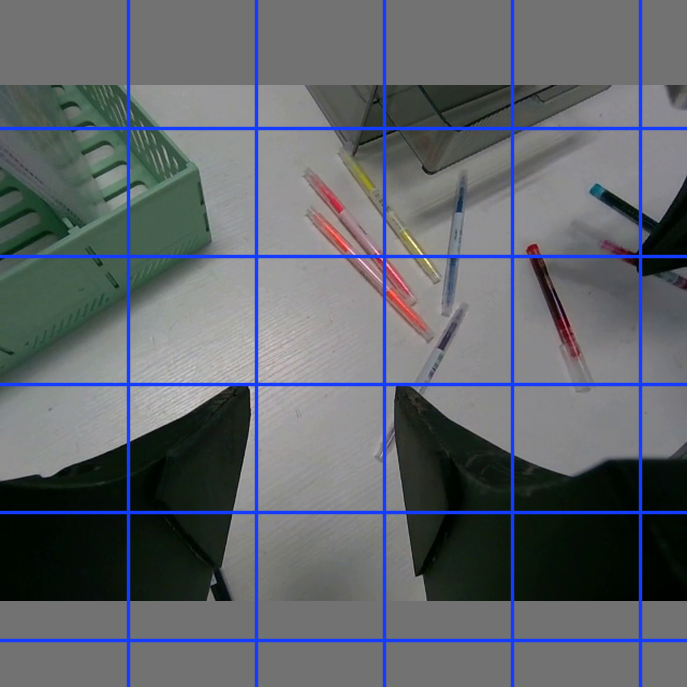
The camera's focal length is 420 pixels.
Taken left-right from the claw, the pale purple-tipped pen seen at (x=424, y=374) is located 3.0 inches to the right.
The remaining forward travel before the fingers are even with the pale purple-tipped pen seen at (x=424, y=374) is 4.7 inches.
